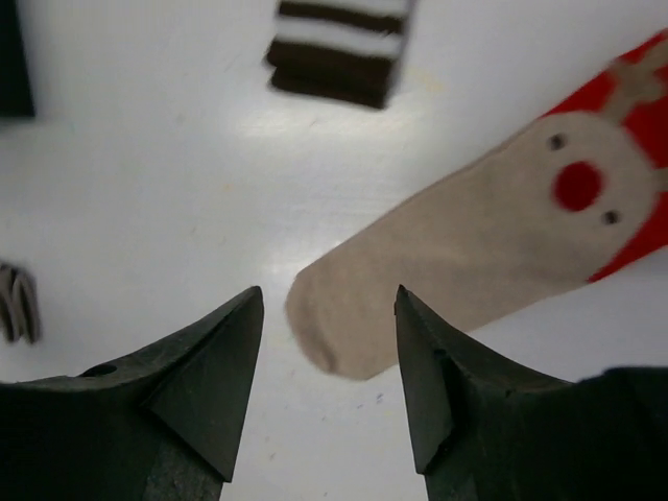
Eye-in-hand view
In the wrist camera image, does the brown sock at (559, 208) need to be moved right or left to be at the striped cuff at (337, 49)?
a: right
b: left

b

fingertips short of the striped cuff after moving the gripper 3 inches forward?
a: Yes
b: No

a

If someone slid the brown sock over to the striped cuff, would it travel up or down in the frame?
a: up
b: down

a

